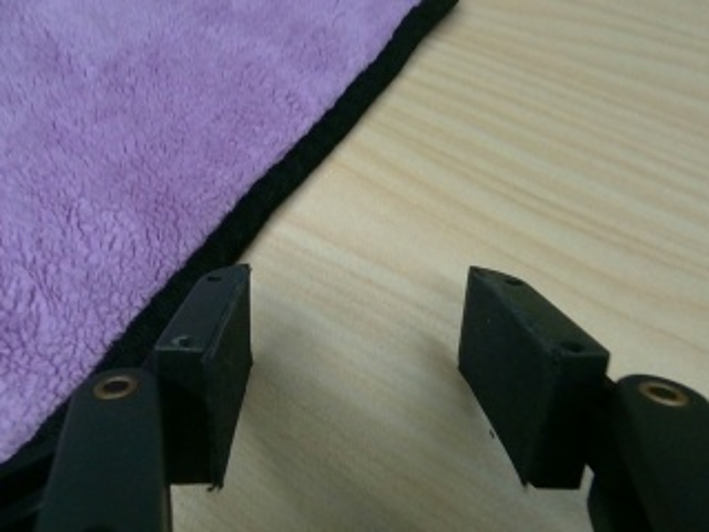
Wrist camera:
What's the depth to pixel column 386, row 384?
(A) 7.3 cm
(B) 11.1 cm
(B) 11.1 cm
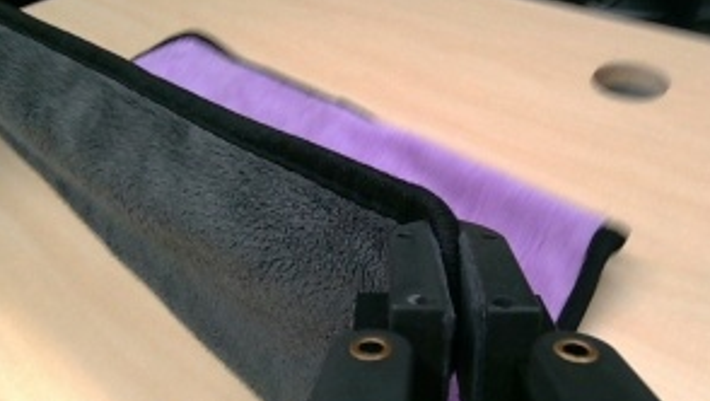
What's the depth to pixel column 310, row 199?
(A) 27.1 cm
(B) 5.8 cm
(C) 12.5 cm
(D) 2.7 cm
(C) 12.5 cm
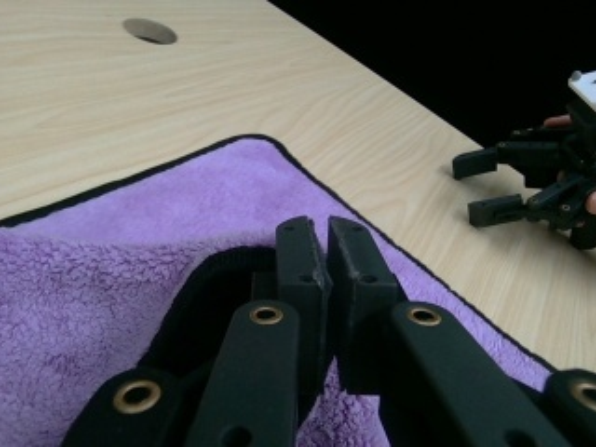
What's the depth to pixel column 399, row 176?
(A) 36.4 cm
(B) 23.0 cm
(A) 36.4 cm
